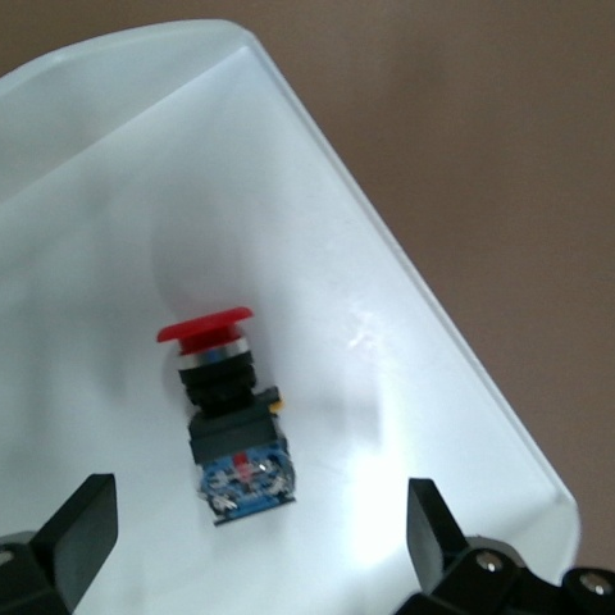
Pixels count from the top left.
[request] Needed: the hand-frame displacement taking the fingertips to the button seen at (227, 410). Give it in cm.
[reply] 1.8 cm to the left, 1.4 cm up, 4.0 cm forward
